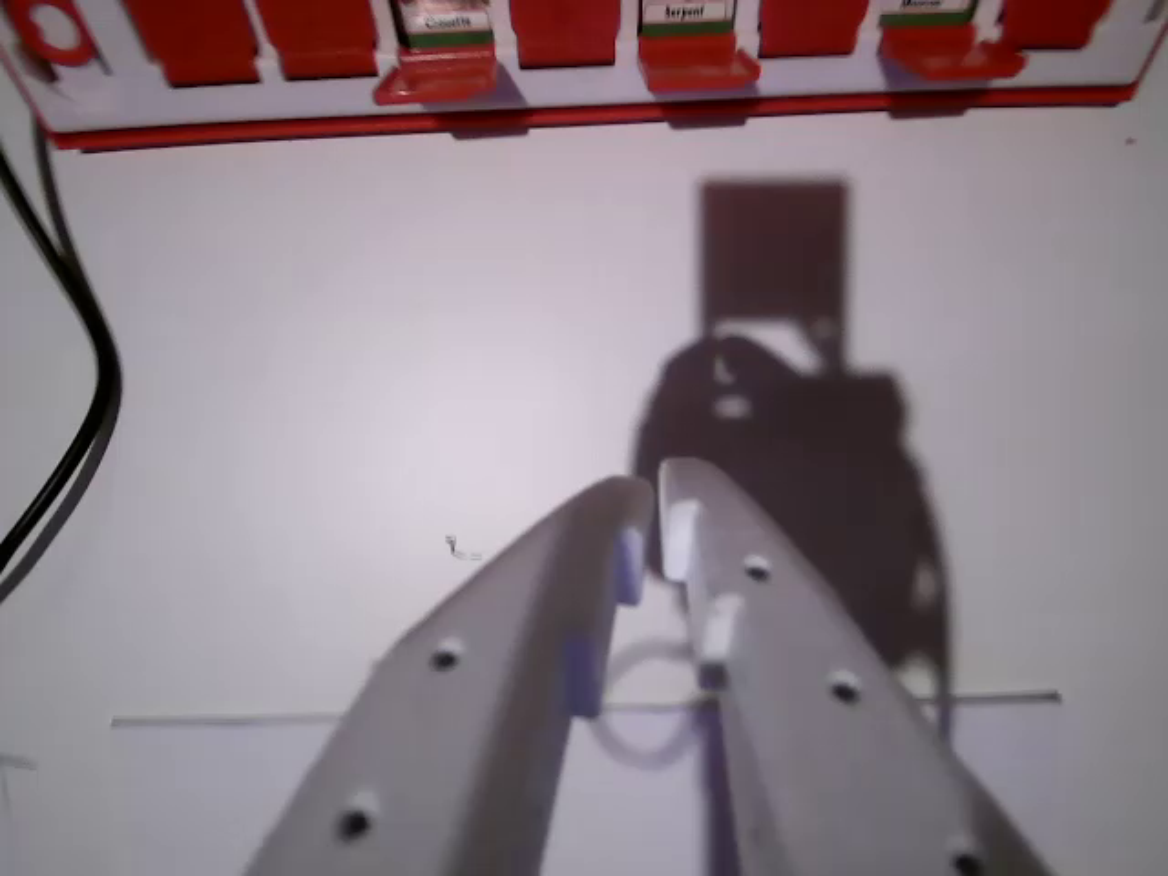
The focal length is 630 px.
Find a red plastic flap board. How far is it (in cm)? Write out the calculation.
Location: (703, 62)
Edge pixels: (641, 65), (753, 59)
Span in the image = √((753 - 641)² + (65 - 59)²) = 112 px
Physical span ≈ 3.0 cm
Distance from the camera = focal length × physical span / span in the image = 630 × 3.0 / 112 = 16.9 cm
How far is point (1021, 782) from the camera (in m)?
0.203
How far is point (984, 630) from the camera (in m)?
0.200
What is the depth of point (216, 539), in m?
0.199
